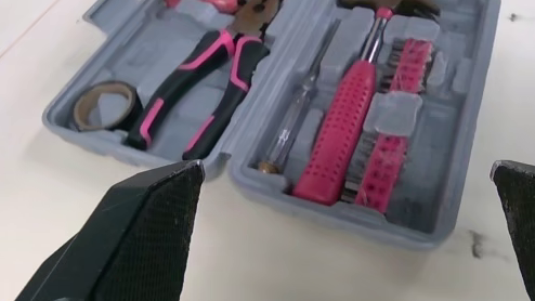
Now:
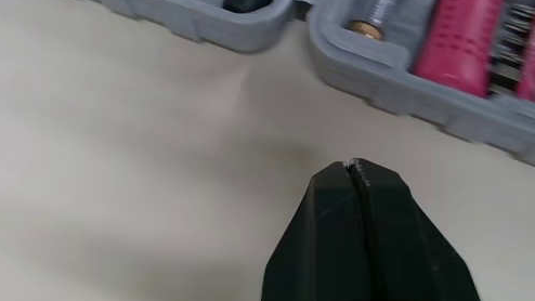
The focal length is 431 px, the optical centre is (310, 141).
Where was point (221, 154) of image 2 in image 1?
hidden
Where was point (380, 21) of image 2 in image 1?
[275, 159]
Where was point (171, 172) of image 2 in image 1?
hidden
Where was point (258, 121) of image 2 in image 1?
[201, 228]
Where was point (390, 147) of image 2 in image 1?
[279, 239]
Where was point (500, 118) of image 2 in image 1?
[336, 218]
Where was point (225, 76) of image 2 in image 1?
hidden
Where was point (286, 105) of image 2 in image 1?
[219, 216]
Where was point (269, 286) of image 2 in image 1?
on the gripper
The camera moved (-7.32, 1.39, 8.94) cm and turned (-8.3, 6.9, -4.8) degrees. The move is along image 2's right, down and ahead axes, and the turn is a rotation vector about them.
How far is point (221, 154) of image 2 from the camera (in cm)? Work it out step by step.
Match in image 1: hidden, so can't triangulate
Depth by eye ≈ 13.5 cm
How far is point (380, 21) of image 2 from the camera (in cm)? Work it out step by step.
Match in image 1: (275, 159)
Lens distortion: small
With the camera's turn undone = (275, 159) rotated by (8.3, -6.9, 4.8) degrees = (223, 91)
Disparity in x = 223 - 380 = -157 px
Pixels from centre = 223 - 310 = -87 px
Depth = (focal length × move right - pixels from centre × move ahead) / disparity = (431 × (-7.32) - (-87) × 8.94) / (-157) = (-3154.92 - (-777.78)) / (-157) = -2377.14 / (-157) = 15.1 cm
